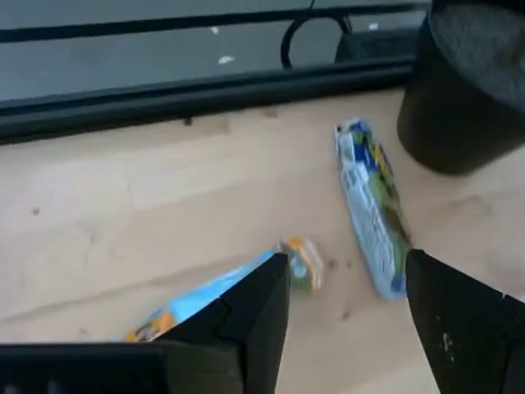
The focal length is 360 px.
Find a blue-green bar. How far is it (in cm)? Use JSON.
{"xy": [373, 208], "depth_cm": 23.6}
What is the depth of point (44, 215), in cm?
22.1
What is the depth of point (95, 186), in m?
0.234
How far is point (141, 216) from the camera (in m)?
0.230
